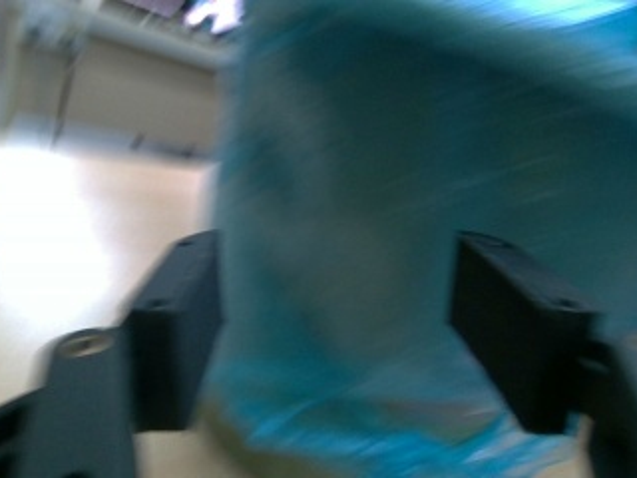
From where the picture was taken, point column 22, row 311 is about 23.4 cm away.
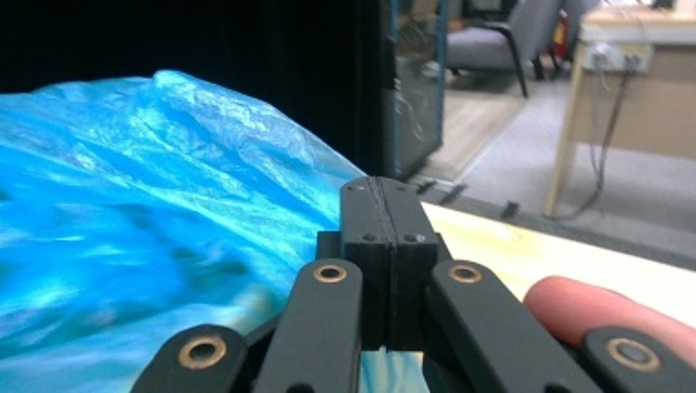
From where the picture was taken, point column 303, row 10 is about 133.3 cm away.
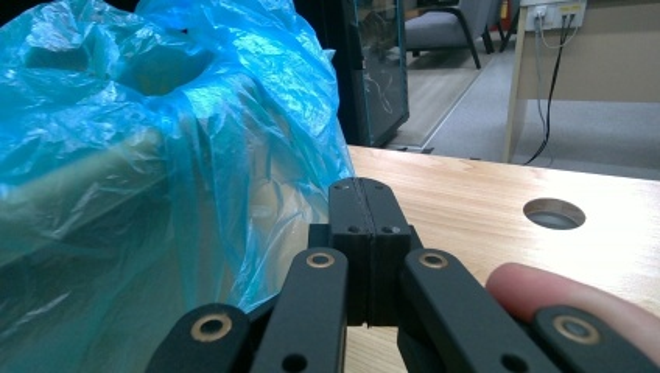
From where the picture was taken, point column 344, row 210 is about 9.3 cm away.
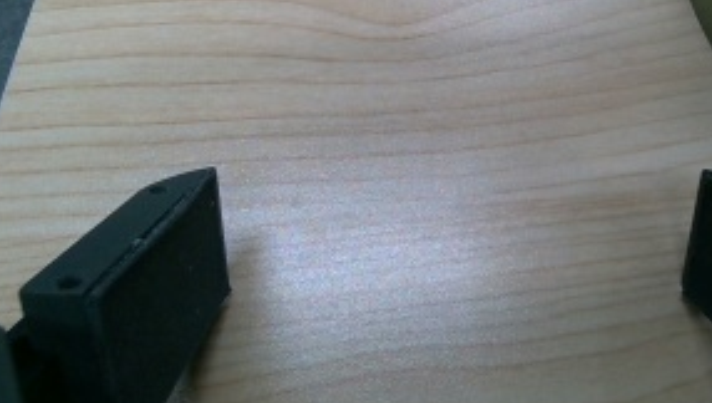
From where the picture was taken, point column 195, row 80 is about 12.5 cm away.
